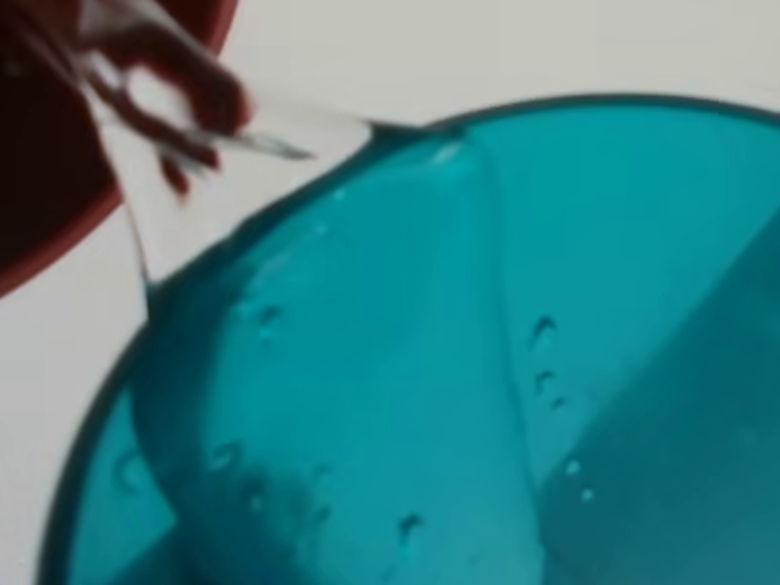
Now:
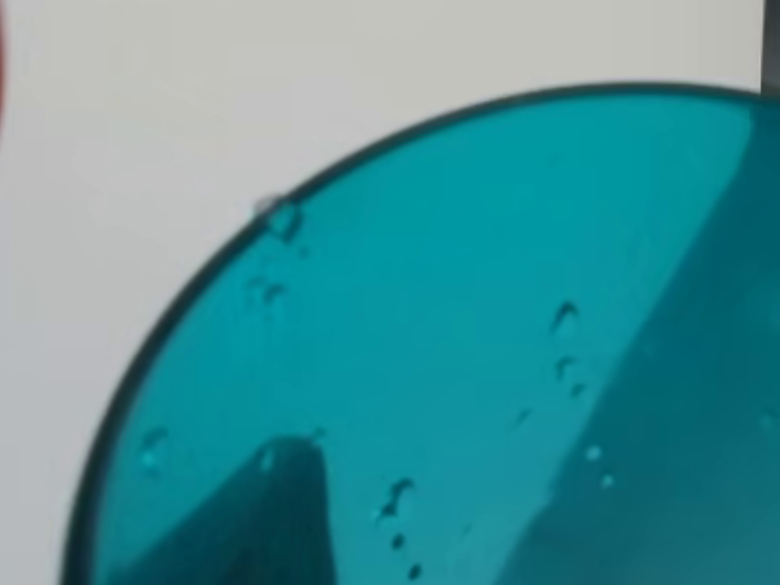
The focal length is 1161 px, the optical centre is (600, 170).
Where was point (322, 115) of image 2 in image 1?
[435, 55]
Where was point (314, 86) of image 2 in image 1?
[434, 25]
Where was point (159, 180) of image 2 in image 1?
[280, 91]
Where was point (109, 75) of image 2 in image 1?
out of view
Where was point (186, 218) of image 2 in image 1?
[297, 133]
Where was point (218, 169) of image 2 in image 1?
[334, 90]
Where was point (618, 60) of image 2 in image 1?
[711, 49]
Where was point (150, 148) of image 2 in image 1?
[277, 58]
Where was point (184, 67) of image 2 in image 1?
out of view
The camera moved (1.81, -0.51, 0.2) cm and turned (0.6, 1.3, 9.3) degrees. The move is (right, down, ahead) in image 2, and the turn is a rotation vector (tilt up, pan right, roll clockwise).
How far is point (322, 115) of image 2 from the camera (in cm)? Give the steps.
Match in image 1: (435, 55)
Lens distortion: small
Corrected for the turn = (435, 55) rotated by (-0.6, -1.3, -9.3) degrees = (393, 97)
Parallax in x = 393 − 322 = 71 px
Pixels from centre = 393 − 600 = -207 px
Depth = (focal length × move right − pixels from centre × move ahead) / parallax = (1161 × 1.81 − (-207) × 0.2) / 71 = (2101.41 − (-41.4)) / 71 = 2142.81 / 71 = 30.2 cm
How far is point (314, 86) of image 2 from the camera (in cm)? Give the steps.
Match in image 1: (434, 25)
Lens distortion: small
Corrected for the turn = (434, 25) rotated by (-0.6, -1.3, -9.3) degrees = (387, 68)
Parallax in x = 387 − 314 = 73 px
Pixels from centre = 387 − 600 = -213 px
Depth = (focal length × move right − pixels from centre × move ahead) / parallax = (1161 × 1.81 − (-213) × 0.2) / 73 = (2101.41 − (-42.6)) / 73 = 2144.01 / 73 = 29.4 cm
